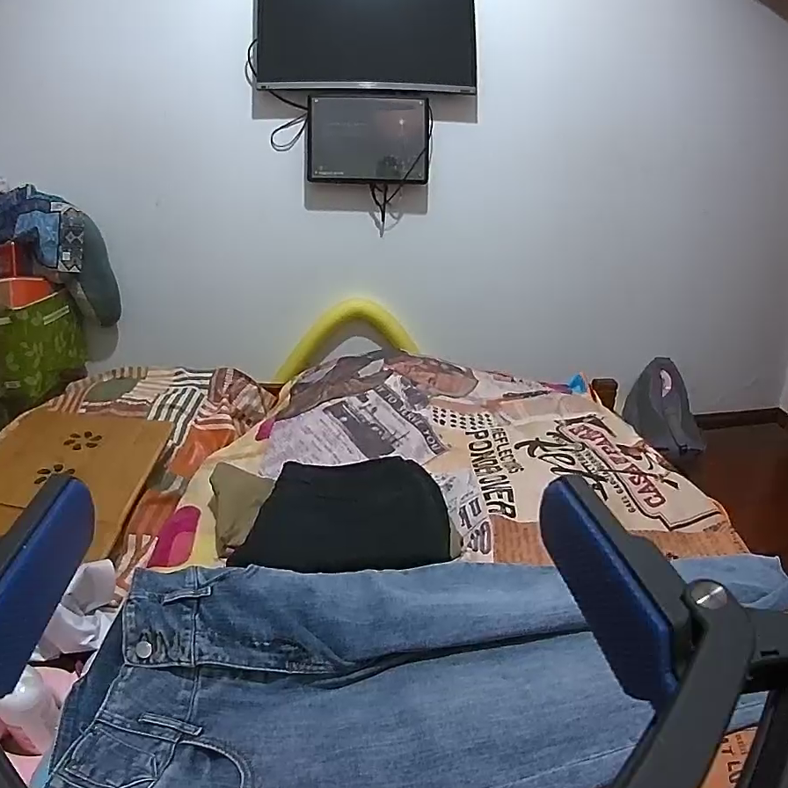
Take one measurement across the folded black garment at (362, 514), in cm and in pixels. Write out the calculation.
Physical size ≈ 24.2 cm
Edge pixels: (255, 520), (447, 510)
Apparent size = sqrt((447 - 255)^2 + (520 - 510)^2) = 192 px
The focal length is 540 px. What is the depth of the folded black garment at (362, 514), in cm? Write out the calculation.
Depth = focal length * physical size / apparent size = 540 * 24.2 / 192 = 68.1 cm
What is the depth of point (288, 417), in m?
1.029
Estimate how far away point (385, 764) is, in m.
0.282
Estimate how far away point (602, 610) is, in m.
0.082
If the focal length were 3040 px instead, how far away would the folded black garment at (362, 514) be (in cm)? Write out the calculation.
Depth = focal length * physical size / apparent size = 3040 * 24.2 / 192 = 383.2 cm
